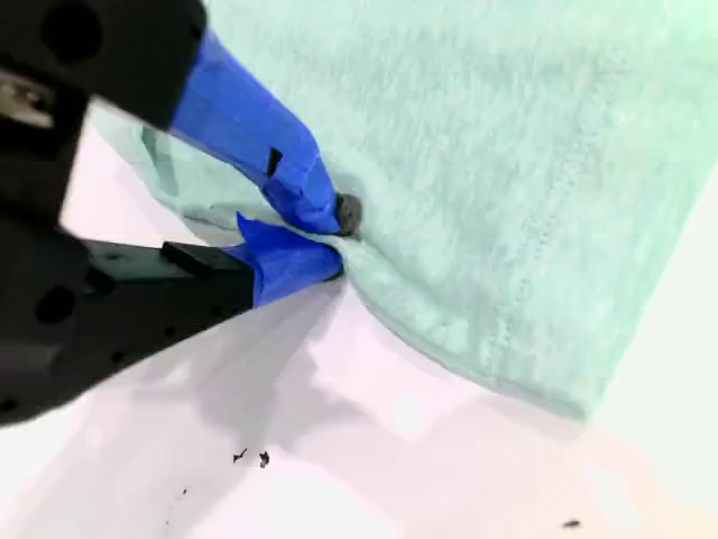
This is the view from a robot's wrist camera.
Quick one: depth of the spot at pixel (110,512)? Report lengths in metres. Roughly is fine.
0.14 m.
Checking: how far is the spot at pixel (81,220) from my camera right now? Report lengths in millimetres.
175 mm.
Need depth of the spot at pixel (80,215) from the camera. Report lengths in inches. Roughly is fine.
7 in.
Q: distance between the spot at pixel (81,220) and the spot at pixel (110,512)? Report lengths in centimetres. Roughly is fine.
10 cm.
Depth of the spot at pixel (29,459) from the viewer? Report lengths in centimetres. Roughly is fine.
16 cm.
